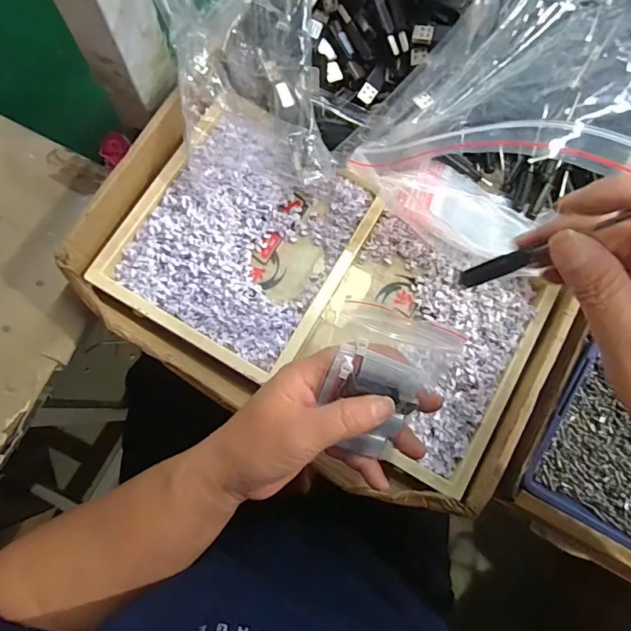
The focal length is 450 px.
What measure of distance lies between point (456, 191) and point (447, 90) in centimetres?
7.7

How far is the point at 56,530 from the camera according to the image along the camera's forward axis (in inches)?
10.79

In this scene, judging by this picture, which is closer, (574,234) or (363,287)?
(574,234)

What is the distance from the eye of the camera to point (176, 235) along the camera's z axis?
0.349 meters

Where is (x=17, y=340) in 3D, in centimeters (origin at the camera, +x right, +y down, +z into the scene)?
(-23.7, 2.0, 35.7)

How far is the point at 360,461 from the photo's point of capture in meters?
0.282

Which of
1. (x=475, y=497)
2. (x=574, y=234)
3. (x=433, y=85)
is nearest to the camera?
(x=574, y=234)

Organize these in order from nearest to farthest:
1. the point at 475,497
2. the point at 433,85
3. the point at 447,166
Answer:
1. the point at 475,497
2. the point at 433,85
3. the point at 447,166

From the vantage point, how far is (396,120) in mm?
338

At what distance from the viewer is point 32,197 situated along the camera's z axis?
381 millimetres

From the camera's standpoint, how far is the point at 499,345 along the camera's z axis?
1.174 feet

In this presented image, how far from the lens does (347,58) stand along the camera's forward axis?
352 mm

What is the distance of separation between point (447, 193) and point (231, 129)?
0.188 meters

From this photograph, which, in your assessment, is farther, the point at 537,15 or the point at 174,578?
the point at 537,15

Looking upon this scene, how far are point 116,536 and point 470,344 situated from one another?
281 mm

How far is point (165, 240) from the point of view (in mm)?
351

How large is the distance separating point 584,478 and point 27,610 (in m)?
0.377

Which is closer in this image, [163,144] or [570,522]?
[570,522]

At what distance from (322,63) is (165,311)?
224 millimetres

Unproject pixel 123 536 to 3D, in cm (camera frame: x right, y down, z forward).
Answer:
(-11.3, 13.0, 26.4)

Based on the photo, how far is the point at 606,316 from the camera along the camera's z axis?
0.586 ft

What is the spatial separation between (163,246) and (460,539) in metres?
1.040

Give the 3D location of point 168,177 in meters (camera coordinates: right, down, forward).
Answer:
(-0.118, -0.110, 0.360)
